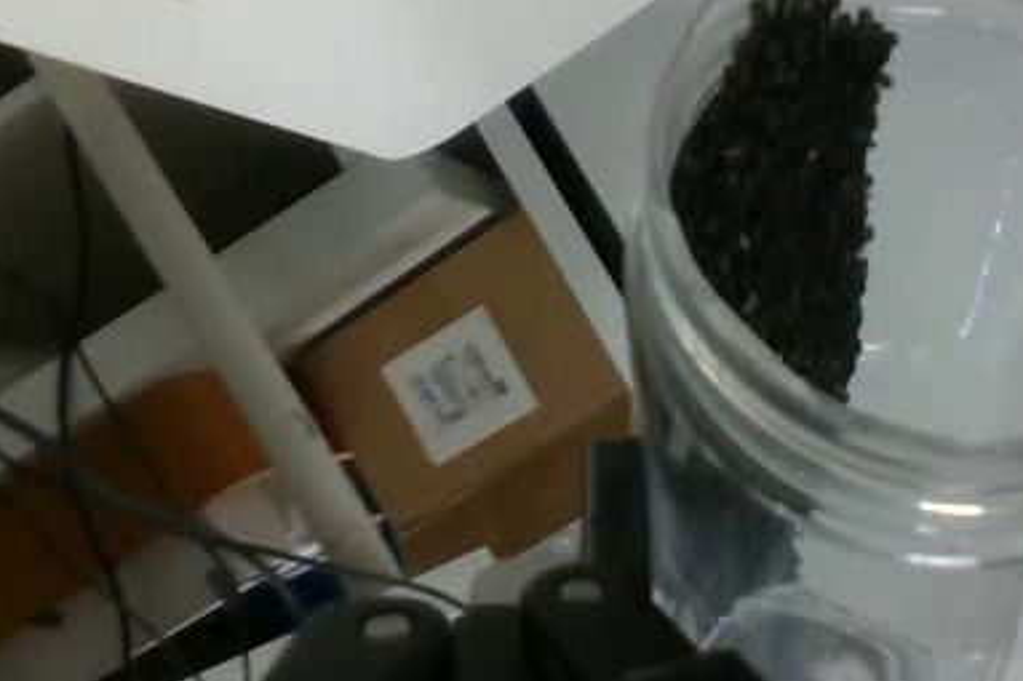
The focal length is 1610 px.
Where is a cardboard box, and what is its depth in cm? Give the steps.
Pixel: (468, 391)
Edges: (403, 286), (554, 528)
Apparent size = √((554 − 403)² + (528 − 286)²) = 285 px
True size ≈ 23.5 cm
Distance from the camera = focal length × true size ÷ apparent size = 1610 × 23.5 ÷ 285 = 132.8 cm
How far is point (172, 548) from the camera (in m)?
1.221
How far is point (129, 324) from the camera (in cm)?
120.0
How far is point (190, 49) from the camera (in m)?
0.548
